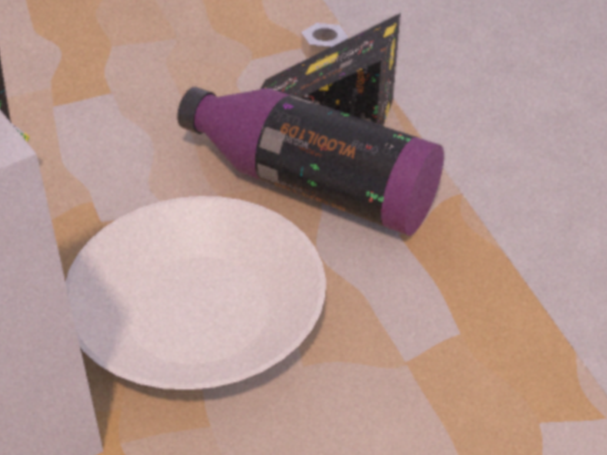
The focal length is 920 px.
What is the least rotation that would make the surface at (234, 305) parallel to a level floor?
0°.
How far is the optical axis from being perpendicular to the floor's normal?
43°.
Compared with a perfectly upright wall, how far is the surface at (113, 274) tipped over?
53°.
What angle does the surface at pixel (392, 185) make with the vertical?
35°.
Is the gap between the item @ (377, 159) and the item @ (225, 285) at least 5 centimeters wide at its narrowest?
No.
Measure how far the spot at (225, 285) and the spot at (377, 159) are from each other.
11 centimeters.
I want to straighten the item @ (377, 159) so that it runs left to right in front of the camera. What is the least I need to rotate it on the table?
29°.
